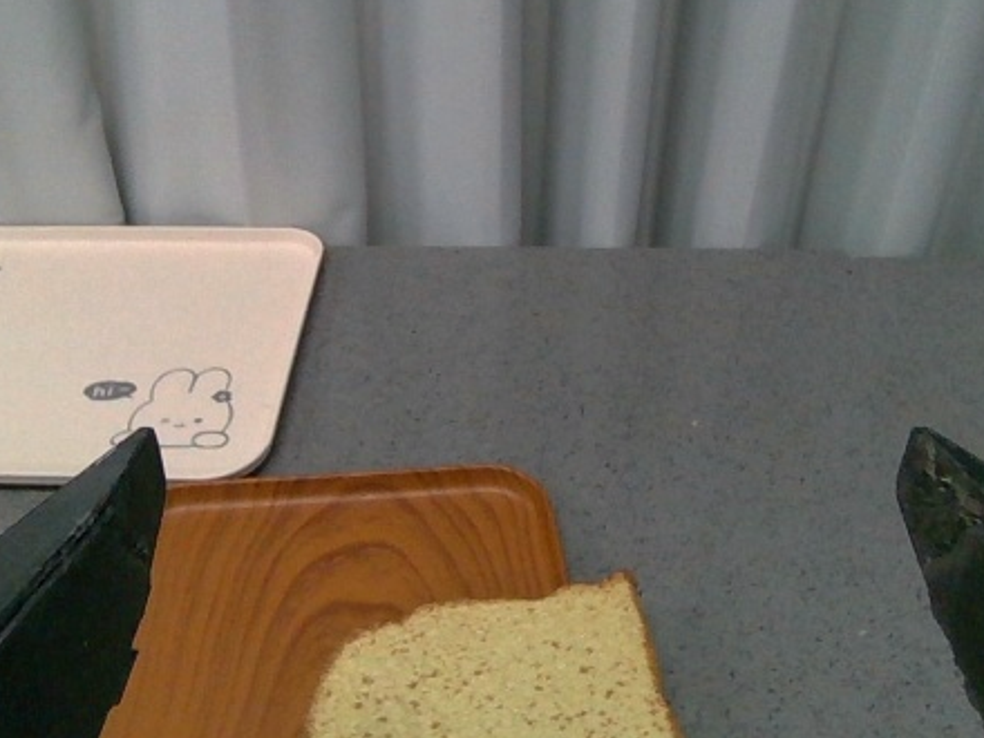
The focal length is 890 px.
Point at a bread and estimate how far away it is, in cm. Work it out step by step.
Pixel: (493, 687)
Edges: (325, 675), (658, 675)
Span in pixels = 658 - 325 = 333 px
Physical span: about 13.5 cm
Distance = focal length * physical span / span in pixels = 890 * 13.5 / 333 = 36.1 cm
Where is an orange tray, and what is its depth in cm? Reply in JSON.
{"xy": [273, 569], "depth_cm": 43.5}
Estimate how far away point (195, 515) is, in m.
0.464
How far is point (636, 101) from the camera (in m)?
0.649
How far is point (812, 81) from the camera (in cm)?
65.5
